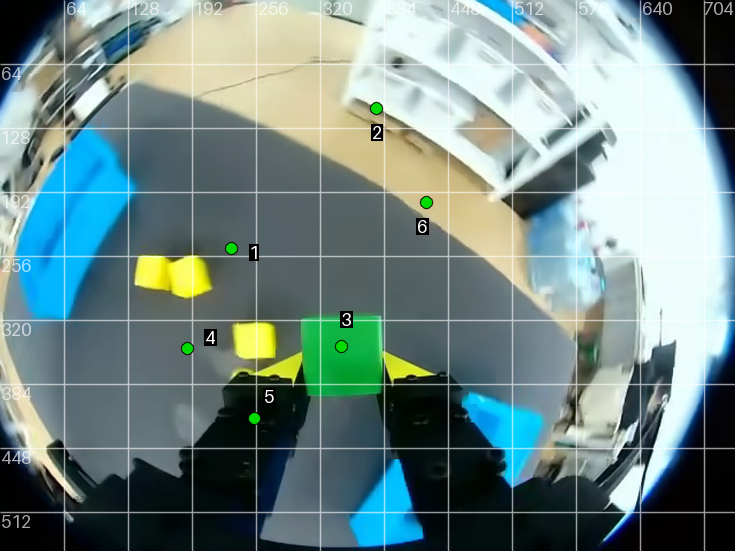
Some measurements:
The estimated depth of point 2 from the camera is 122.1 centimetres.
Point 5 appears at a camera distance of 7.8 centimetres.
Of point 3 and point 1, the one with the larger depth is point 1.
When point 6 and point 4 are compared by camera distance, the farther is point 6.
